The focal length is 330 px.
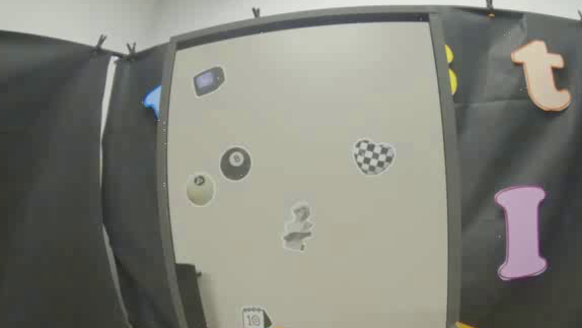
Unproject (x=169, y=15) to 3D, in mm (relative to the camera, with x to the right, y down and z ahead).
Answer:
(-690, -928, 1550)

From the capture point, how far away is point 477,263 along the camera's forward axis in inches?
32.58

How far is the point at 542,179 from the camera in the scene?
0.775 m

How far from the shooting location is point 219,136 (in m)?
0.428

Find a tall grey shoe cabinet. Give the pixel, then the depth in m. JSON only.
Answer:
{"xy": [308, 241], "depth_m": 0.381}

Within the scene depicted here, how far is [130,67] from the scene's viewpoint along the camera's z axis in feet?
4.176

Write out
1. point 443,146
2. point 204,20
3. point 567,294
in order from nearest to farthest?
1. point 443,146
2. point 567,294
3. point 204,20

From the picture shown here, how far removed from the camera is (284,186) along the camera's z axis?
1.298ft

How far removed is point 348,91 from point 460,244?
0.799ft

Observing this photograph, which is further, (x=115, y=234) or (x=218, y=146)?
(x=115, y=234)

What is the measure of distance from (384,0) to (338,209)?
1124 mm

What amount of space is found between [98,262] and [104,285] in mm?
100

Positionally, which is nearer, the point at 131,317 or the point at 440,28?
the point at 440,28

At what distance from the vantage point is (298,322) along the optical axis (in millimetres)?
375

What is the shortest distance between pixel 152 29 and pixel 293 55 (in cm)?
152.4

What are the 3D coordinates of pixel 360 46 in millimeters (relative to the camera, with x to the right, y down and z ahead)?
(79, -173, 391)

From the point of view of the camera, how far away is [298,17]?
421mm

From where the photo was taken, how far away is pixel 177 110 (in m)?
0.453
